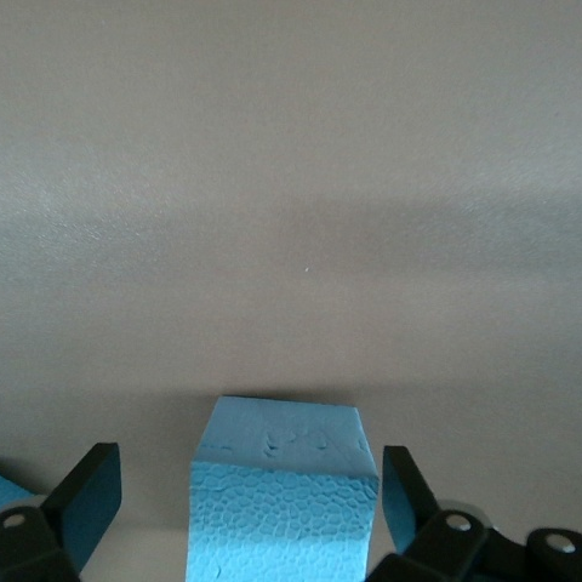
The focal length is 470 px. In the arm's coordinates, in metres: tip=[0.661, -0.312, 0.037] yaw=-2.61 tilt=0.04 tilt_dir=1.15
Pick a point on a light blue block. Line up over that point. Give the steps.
Light blue block: at (283, 503)
Spot straight below the gripper: (250, 473)
Gap right in the image ≈ 0.012 m
Gap up in the image ≈ 0.000 m
Image right, in the arm's axes = (cos(yaw), sin(yaw)) = (cos(-2.61), sin(-2.61)) = (-0.862, -0.507)
Image up, in the arm's axes = (-sin(yaw), cos(yaw)) = (0.507, -0.862)
Move = gap right × image right + gap up × image up = 0.012 × (-0.862, -0.507) + 0.000 × (0.507, -0.862) = (-0.010, -0.006) m
New position = tip + move = (0.661, -0.312) + (-0.010, -0.006) = (0.651, -0.318) m
Distance to move = √((-0.010)² + (-0.006)²) = 0.012 m
Already lined up (within 0.02 m)? 0.012 < 0.02, so yes
